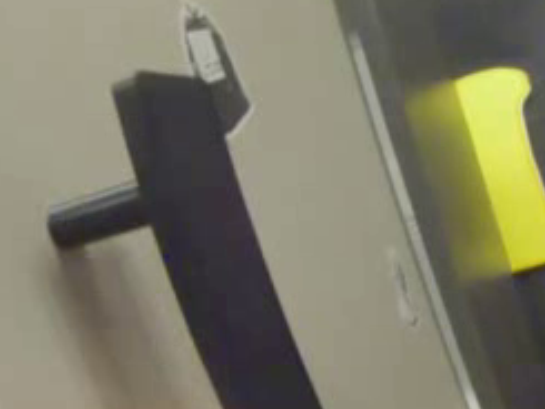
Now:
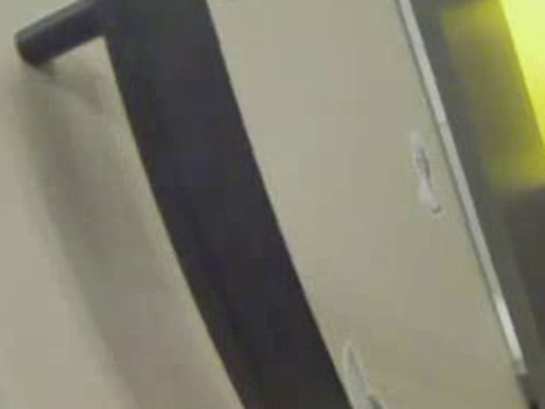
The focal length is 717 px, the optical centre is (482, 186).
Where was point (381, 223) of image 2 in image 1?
[371, 344]
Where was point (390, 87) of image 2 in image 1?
[368, 202]
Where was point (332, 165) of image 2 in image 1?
[328, 295]
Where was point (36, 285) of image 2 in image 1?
out of view
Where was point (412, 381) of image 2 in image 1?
out of view
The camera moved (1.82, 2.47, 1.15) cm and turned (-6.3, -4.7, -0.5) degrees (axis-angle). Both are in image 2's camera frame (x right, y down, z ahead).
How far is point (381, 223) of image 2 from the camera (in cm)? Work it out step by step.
Match in image 1: (371, 344)
Lens distortion: too large to triangulate
Depth ~ 28.5 cm
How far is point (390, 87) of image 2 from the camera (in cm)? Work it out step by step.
Match in image 1: (368, 202)
Lens distortion: too large to triangulate
Depth ~ 35.6 cm
